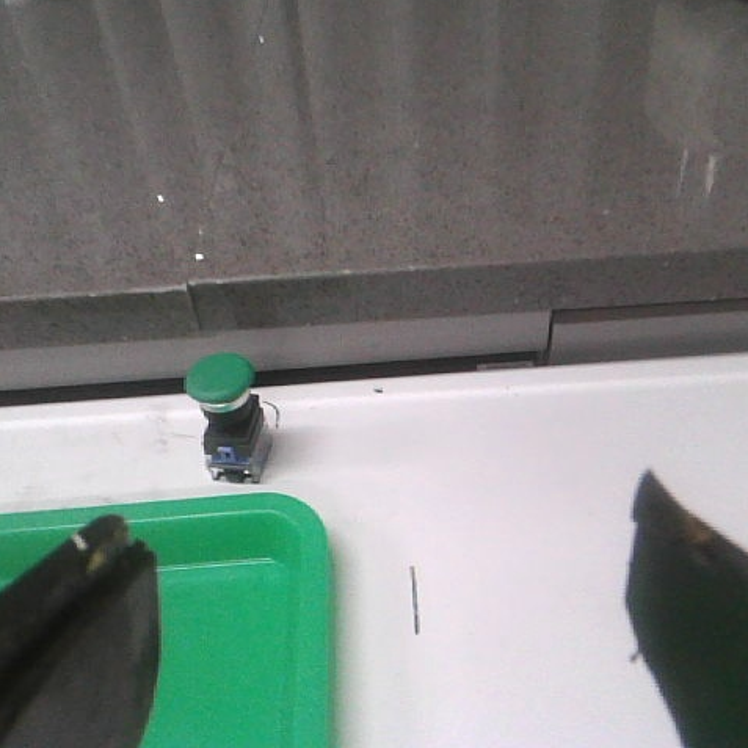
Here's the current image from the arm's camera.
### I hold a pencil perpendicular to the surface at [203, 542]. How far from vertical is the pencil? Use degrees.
73

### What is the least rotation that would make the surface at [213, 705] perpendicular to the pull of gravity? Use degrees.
1

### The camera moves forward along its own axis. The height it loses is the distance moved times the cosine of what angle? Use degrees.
47

